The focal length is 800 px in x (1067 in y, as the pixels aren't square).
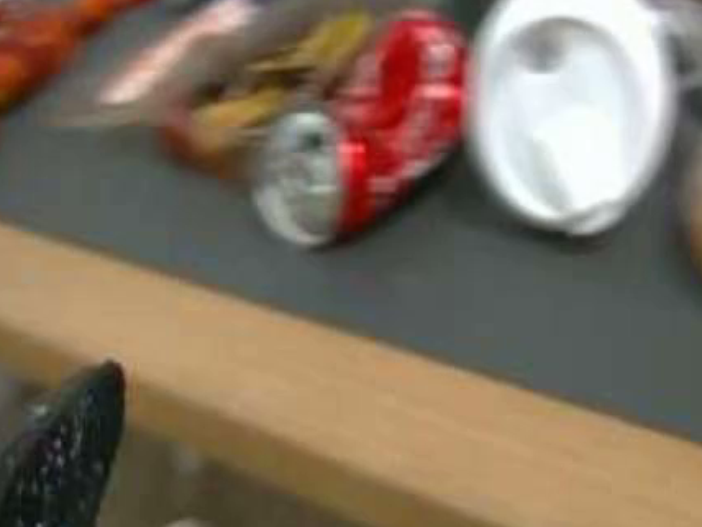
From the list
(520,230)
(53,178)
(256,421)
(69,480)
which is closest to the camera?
(69,480)

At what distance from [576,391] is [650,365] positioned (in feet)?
0.107

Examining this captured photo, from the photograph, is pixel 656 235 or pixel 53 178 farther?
pixel 53 178

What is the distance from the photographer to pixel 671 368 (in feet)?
1.008

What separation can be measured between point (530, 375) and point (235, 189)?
0.653 ft

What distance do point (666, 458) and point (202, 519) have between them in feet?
4.083

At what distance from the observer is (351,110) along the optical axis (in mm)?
461

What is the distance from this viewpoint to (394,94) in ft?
1.488

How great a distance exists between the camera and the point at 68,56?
60.4 cm

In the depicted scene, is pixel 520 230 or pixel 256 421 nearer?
pixel 256 421

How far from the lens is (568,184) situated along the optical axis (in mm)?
359

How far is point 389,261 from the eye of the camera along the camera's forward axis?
1.249ft

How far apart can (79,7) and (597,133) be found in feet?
1.457

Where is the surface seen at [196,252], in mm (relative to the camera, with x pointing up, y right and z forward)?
(4, -78, 405)

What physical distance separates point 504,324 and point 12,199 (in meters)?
0.293

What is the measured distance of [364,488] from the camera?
0.943 feet

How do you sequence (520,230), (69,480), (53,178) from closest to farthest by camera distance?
(69,480) < (520,230) < (53,178)

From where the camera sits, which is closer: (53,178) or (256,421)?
(256,421)

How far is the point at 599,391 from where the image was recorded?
0.303m

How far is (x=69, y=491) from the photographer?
10.3 centimetres

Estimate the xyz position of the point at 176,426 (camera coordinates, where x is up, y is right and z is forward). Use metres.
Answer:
(-0.052, -0.074, 0.334)

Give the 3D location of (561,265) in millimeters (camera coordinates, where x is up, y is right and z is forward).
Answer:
(-1, 97, 364)

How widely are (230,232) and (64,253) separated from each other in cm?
8.6
